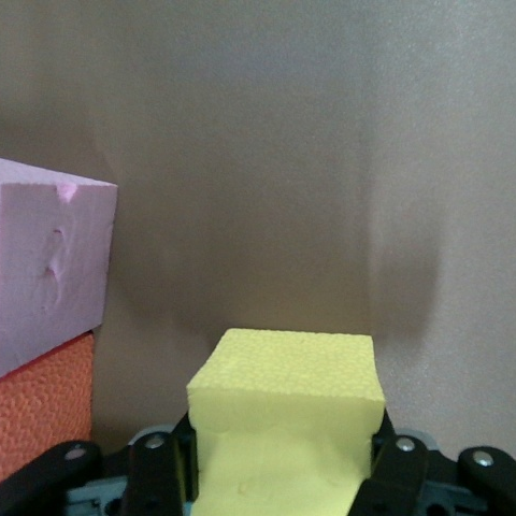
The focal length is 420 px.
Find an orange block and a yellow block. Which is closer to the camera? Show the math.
Orange block: pixel (33, 409), depth ≈ 15.1 cm
Yellow block: pixel (287, 403), depth ≈ 11.7 cm
Depths: 11.7 < 15.1
Answer: yellow block
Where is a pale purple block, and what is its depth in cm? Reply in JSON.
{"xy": [41, 223], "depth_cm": 13.4}
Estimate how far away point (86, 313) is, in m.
0.170
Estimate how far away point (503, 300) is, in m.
0.168
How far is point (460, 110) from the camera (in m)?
0.158
